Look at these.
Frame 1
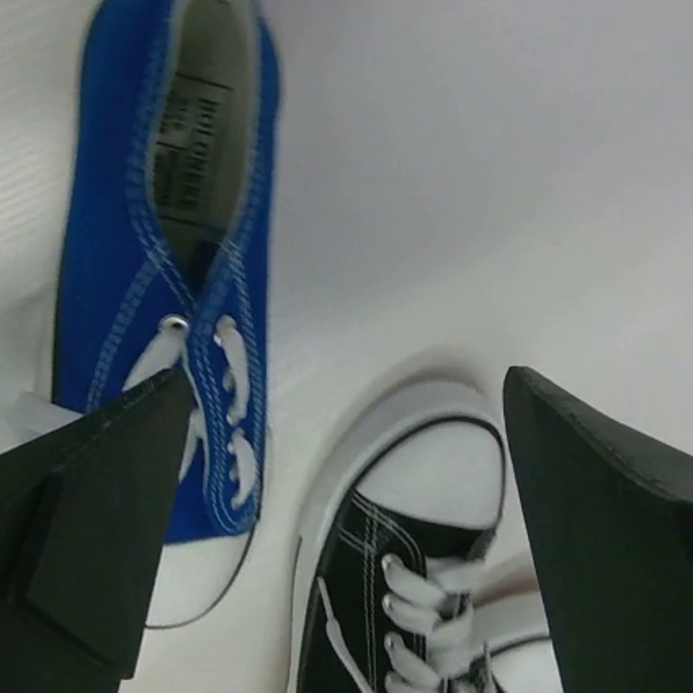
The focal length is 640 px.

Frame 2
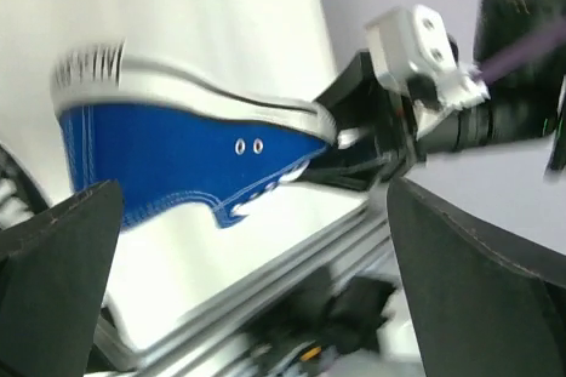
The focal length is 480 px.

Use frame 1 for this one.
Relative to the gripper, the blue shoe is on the left.
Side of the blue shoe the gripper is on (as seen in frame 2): right
